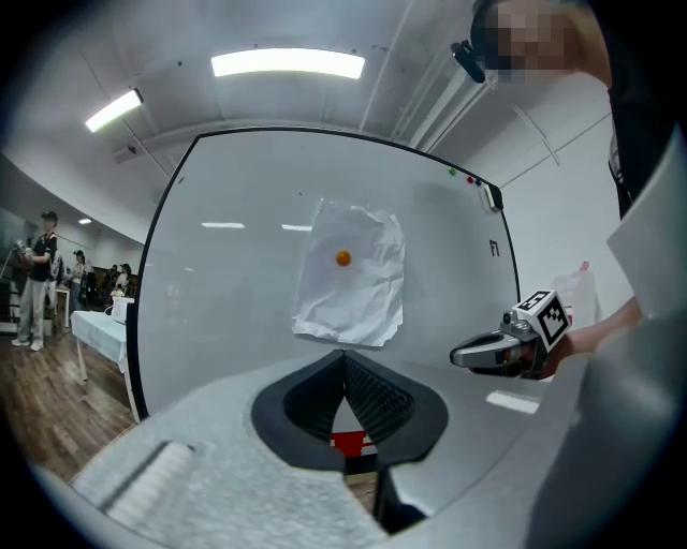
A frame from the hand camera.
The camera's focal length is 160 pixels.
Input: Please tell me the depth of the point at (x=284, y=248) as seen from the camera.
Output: Depth: 32.8 centimeters.
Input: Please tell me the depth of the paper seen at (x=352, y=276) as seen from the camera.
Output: Depth: 33.3 centimeters.
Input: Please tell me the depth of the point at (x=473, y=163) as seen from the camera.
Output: Depth: 117.1 centimeters.
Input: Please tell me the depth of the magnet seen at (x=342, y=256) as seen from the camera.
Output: Depth: 33.6 centimeters.
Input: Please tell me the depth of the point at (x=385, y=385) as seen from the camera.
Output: Depth: 6.7 centimeters.
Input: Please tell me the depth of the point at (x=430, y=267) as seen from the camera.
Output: Depth: 37.5 centimeters.
